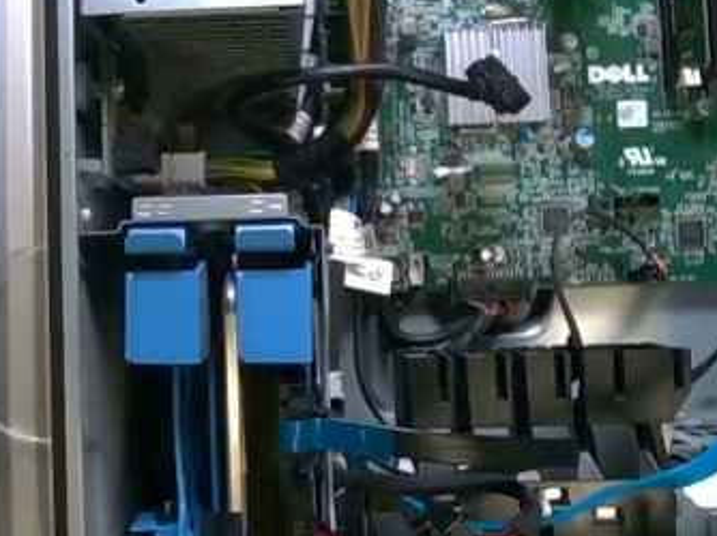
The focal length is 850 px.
the surface at 28,221 depth value: 393 millimetres
dist the surface at 381,112 to the surface at 690,228: 145 millimetres
depth reading for the surface at 477,54: 375 millimetres
the surface at 7,211 → the surface at 477,54 length: 232 millimetres
camera range to the surface at 655,63: 392 millimetres
camera-to-surface at 518,176 distance: 386 millimetres
